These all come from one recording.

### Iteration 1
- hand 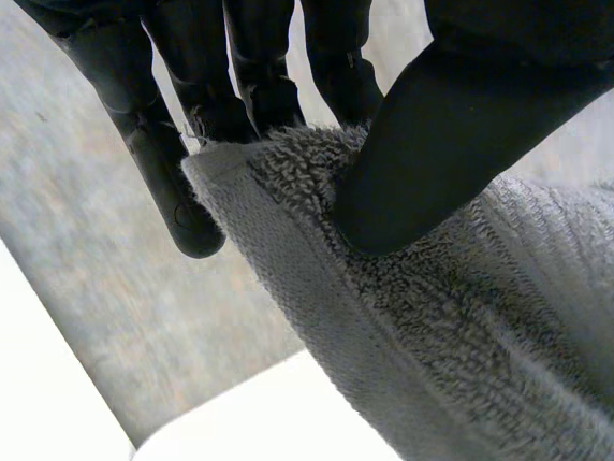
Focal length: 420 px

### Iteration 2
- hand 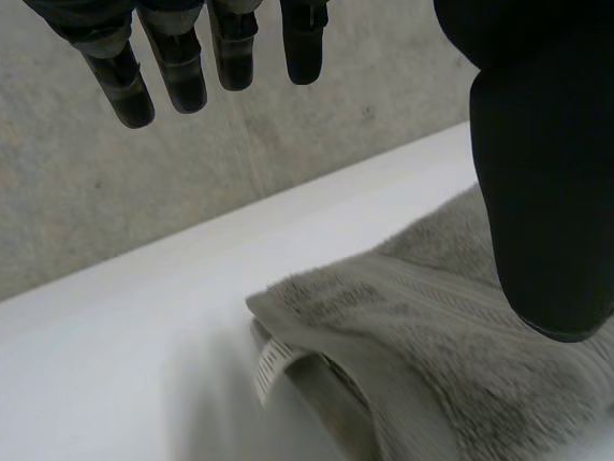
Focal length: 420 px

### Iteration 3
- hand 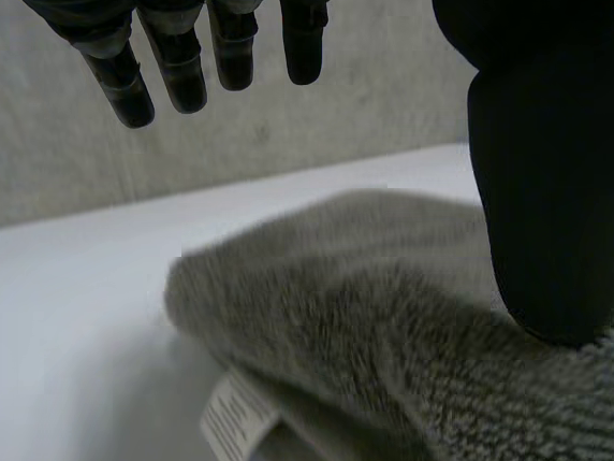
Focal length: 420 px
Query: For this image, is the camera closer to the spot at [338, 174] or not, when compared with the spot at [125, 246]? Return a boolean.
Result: False
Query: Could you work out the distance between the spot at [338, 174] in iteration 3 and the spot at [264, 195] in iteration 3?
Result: Approximately 14.7 centimeters
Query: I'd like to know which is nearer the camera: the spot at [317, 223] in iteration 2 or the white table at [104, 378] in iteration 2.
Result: The white table at [104, 378] in iteration 2
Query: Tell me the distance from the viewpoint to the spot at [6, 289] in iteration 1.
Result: Approximately 52.6 centimeters
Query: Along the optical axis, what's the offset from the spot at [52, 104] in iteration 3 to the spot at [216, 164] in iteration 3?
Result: Approximately 12.0 centimeters
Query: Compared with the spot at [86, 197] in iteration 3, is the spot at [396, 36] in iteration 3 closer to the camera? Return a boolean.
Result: False
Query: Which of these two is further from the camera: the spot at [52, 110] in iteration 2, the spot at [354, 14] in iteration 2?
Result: The spot at [354, 14] in iteration 2
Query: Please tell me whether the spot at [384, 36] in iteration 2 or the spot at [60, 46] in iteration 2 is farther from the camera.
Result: The spot at [384, 36] in iteration 2
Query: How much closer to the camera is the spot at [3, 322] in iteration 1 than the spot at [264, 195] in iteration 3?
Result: 12.2 centimeters
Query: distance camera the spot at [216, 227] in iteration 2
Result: Approximately 59.7 centimeters
